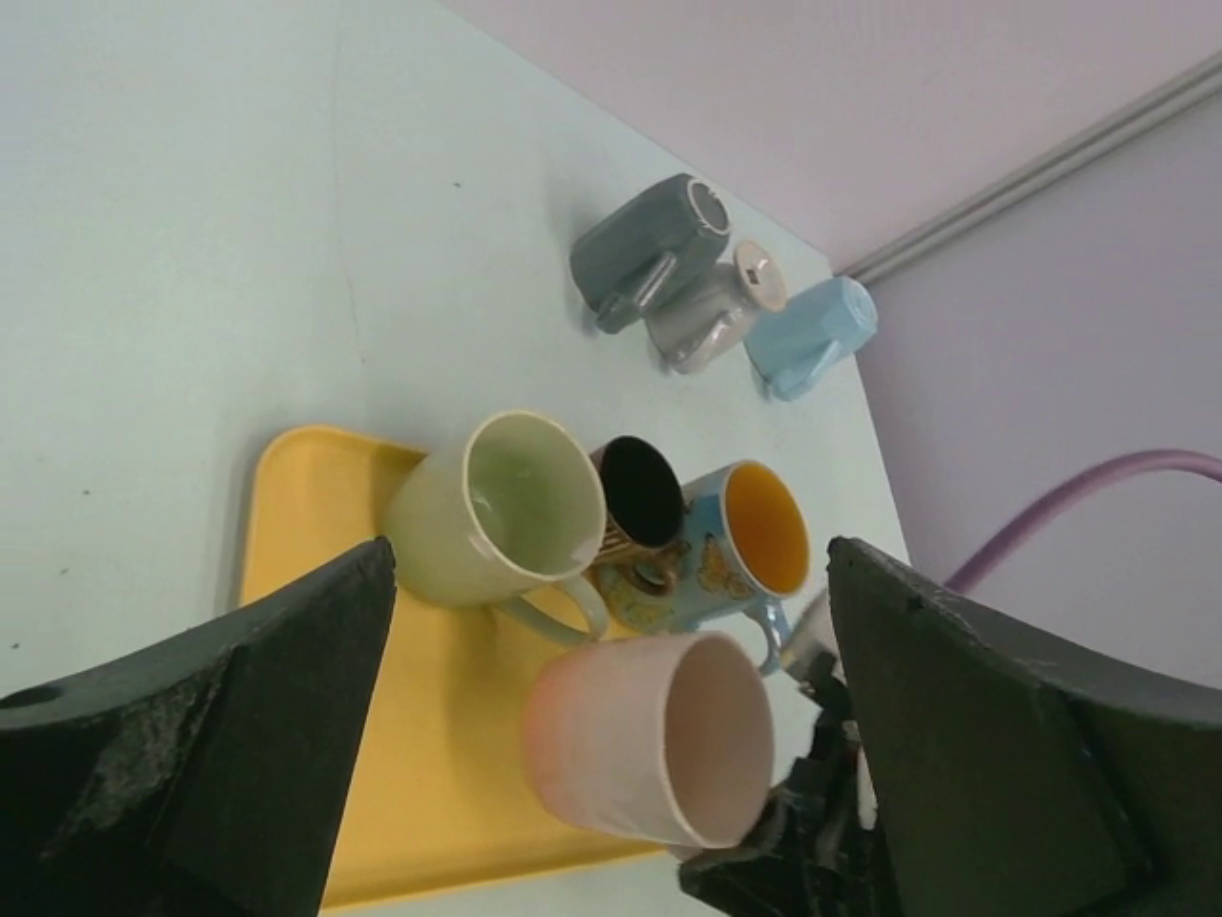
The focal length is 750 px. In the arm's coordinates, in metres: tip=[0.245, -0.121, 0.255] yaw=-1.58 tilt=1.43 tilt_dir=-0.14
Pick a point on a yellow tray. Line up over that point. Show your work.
Yellow tray: at (443, 812)
Where the gripper would land: (213, 718)
Offset right in the picture ≈ 0.115 m
Offset up in the picture ≈ -0.031 m
Picture right, in the arm's axes = (cos(yaw), sin(yaw)) = (cos(-1.58), sin(-1.58)) = (-0.009, -1.000)
Picture up, in the arm's axes = (-sin(yaw), cos(yaw)) = (1.000, -0.009)
Move = offset right * picture right + offset up * picture up = 0.115 * (-0.009, -1.000) + (-0.031) * (1.000, -0.009) = (-0.032, -0.115) m
Goal = tip + move = (0.245, -0.121) + (-0.032, -0.115) = (0.213, -0.236) m
Length of the move = sqrt((-0.032)^2 + (-0.115)^2) = 0.119 m
Lined up before the move (within 0.02 m)? 0.119 >= 0.02, so no
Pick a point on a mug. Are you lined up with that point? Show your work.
Mug: at (499, 516)
Where the gripper would land: (213, 718)
Offset right in the picture ≈ 0.124 m
Offset up in the picture ≈ 0.127 m
Picture right, in the arm's axes = (cos(yaw), sin(yaw)) = (cos(-1.58), sin(-1.58)) = (-0.009, -1.000)
Picture up, in the arm's axes = (-sin(yaw), cos(yaw)) = (1.000, -0.009)
Move = offset right * picture right + offset up * picture up = 0.124 * (-0.009, -1.000) + 0.127 * (1.000, -0.009) = (0.126, -0.125) m
Goal = tip + move = (0.245, -0.121) + (0.126, -0.125) = (0.371, -0.246) m
Length of the move = sqrt(0.126^2 + (-0.125)^2) = 0.177 m
Lined up (within 0.02 m)? 0.177 >= 0.02, so no
